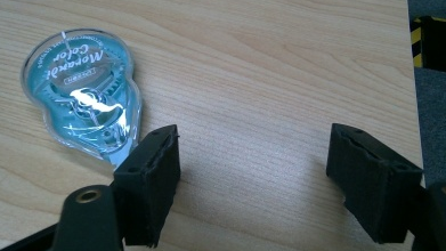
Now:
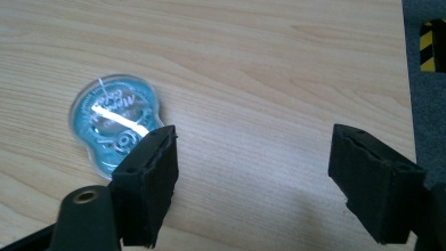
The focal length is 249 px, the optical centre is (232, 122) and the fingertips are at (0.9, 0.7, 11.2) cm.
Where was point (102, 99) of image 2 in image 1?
[63, 54]
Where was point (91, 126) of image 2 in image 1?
[49, 83]
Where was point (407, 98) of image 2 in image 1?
[410, 69]
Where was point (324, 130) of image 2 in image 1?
[319, 99]
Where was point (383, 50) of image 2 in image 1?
[385, 19]
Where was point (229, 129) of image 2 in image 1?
[213, 95]
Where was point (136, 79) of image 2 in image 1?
[107, 35]
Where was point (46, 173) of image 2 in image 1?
out of view
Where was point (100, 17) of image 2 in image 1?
out of view
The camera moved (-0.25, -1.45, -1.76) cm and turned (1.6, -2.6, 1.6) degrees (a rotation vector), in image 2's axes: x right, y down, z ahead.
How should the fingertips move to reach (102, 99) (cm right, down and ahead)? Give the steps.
In image 1: (63, 54)
Lens distortion: small
With the camera's turn undone = (63, 54) rotated by (-1.6, 2.6, -1.6) degrees = (78, 68)
Parallax in y = 68 - 99 = -31 px
Pixels from centre = 68 - 122 = -54 px
Depth = (focal length * move down - pixels from centre * move ahead) / parallax = (249 * (-1.45) - (-54) * (-1.76)) / (-31) = (-361.05 - 95.04) / (-31) = -456.09 / (-31) = 14.7 cm
Right of the camera = (x - centre x) * depth / focal length = (102 - 232) * 14.7 / 249 = -7.7 cm
Down from the camera = (y - centre y) * depth / focal length = (99 - 122) * 14.7 / 249 = -1.4 cm
Offset = (right, down, depth) - fingertips = (-7.7, -1.4, 14.7) - (0.9, 0.7, 11.2) = (-8.6, -2.1, 3.5) cm
Would the fingertips close on that exact spot? no
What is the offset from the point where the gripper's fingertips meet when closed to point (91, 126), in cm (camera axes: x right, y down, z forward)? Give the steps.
In image 1: (49, 83)
Lens distortion: small
With the camera's turn undone = (49, 83) rotated by (-1.6, 2.6, -1.6) degrees = (66, 96)
Parallax in y = 96 - 126 = -30 px
Pixels from centre = 96 - 122 = -26 px
Depth = (focal length * move down - pixels from centre * move ahead) / parallax = (249 * (-1.45) - (-26) * (-1.76)) / (-30) = (-361.05 - 45.76) / (-30) = -406.81 / (-30) = 13.6 cm
Right of the camera = (x - centre x) * depth / focal length = (91 - 232) * 13.6 / 249 = -7.7 cm
Down from the camera = (y - centre y) * depth / focal length = (126 - 122) * 13.6 / 249 = 0.2 cm
Offset = (right, down, depth) - fingertips = (-7.7, 0.2, 13.6) - (0.9, 0.7, 11.2) = (-8.6, -0.5, 2.4) cm
Would the fingertips close on that exact spot? no
